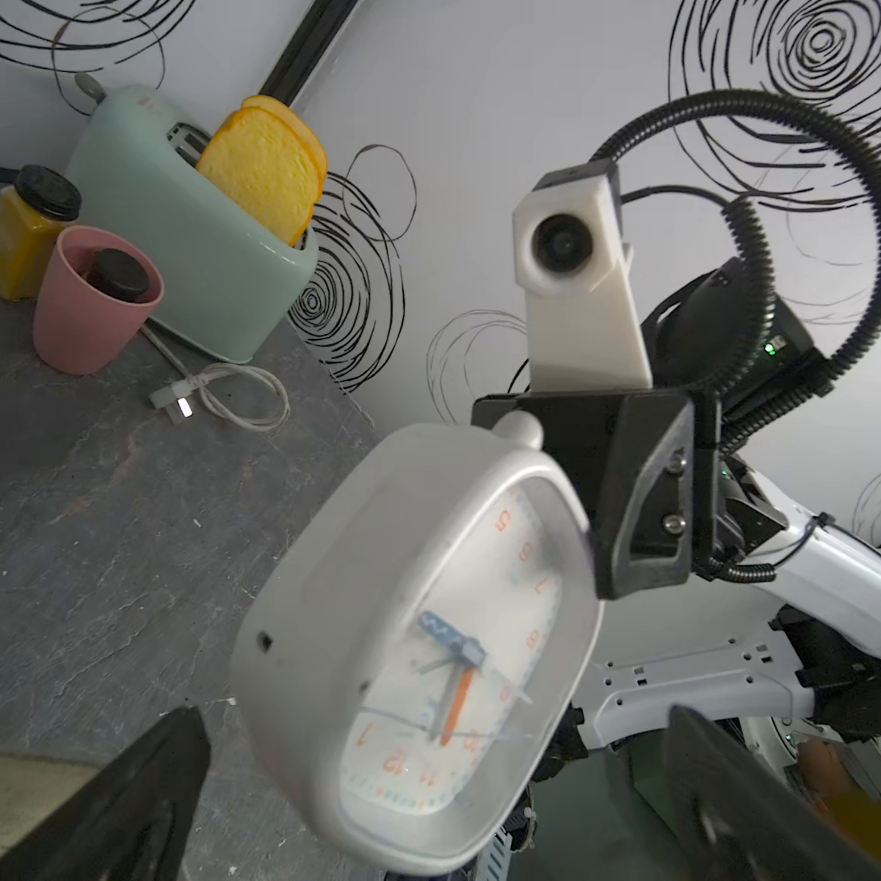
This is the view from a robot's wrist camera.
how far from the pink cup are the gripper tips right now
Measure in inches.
16.8 inches

